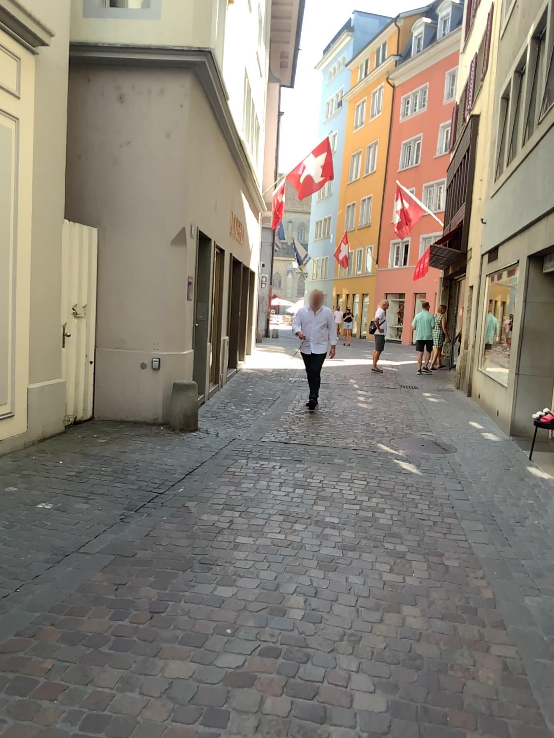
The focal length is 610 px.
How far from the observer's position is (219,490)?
4.66 metres

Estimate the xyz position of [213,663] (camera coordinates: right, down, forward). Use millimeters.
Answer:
(-252, 1154, 2391)

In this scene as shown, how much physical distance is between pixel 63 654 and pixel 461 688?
1.55 metres

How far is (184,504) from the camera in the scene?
4.29 meters

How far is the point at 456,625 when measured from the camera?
284 cm

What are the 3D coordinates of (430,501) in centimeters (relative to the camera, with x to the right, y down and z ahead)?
(117, 104, 473)

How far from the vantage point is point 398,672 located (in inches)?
95.7

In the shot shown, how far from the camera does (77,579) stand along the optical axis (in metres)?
3.08

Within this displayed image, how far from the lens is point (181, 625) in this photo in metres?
2.66

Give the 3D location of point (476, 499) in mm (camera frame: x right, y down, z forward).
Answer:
(1576, 1051, 4891)

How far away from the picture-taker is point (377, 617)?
2.86 meters

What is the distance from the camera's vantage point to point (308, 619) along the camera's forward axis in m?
2.78

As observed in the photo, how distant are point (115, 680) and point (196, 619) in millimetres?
519

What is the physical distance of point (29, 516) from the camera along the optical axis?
389 centimetres
